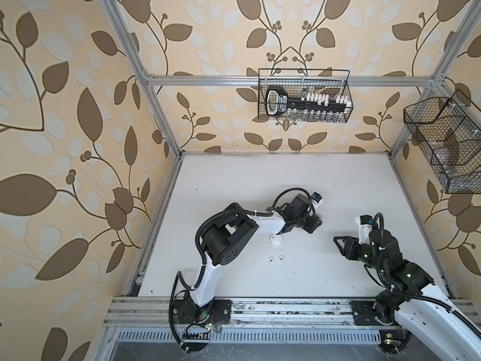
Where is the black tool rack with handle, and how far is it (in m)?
(278, 101), 0.847 m
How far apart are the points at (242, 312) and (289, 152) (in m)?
0.798
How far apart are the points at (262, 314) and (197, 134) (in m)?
0.875
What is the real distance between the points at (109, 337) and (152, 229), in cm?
39.7
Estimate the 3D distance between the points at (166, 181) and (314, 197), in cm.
77.5
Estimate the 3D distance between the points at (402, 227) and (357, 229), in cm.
36.3
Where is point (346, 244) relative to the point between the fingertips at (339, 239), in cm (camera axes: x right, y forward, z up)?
-0.2, -8.7, 0.8
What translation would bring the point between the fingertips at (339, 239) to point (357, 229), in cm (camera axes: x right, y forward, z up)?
3.4, -8.2, 5.3
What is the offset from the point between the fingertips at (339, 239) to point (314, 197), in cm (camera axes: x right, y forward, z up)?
-8.0, 5.0, 14.2
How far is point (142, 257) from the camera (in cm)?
92.6
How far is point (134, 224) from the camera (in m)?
0.883
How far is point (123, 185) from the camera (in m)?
0.834
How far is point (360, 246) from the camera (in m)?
0.699
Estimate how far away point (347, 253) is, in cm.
69.6
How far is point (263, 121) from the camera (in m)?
1.120
